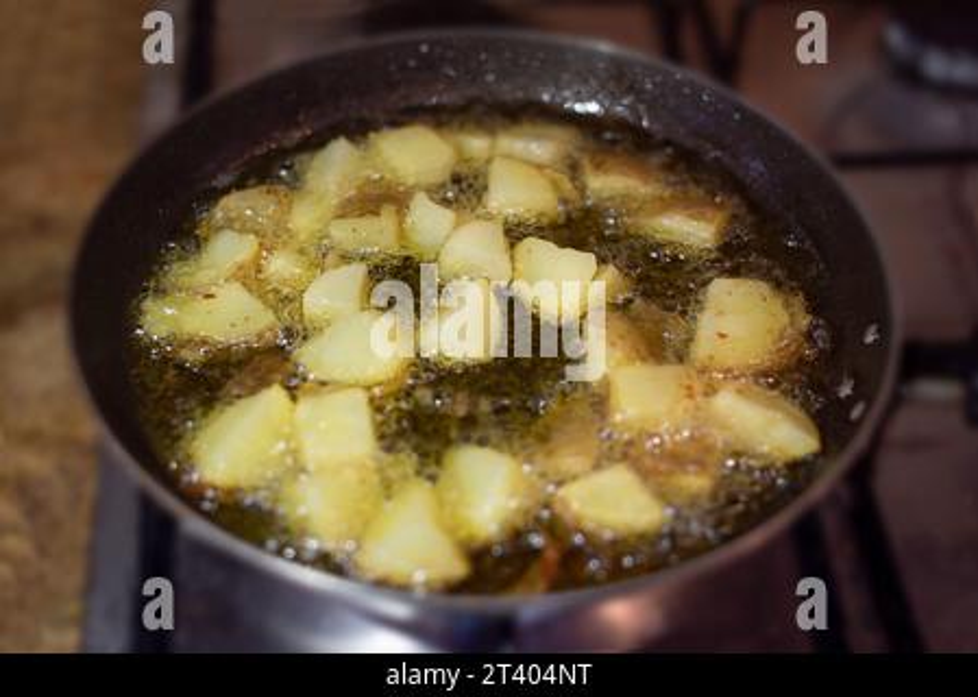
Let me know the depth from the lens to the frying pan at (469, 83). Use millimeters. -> It's 622 millimeters away.
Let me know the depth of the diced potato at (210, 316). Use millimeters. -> It's 544 millimeters away.
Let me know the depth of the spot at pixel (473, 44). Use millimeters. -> It's 613 millimeters away.
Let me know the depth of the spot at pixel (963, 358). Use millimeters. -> It's 664 millimeters away.
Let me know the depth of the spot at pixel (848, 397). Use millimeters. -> It's 529 millimeters away.
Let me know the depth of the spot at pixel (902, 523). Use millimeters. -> It's 675 millimeters away.
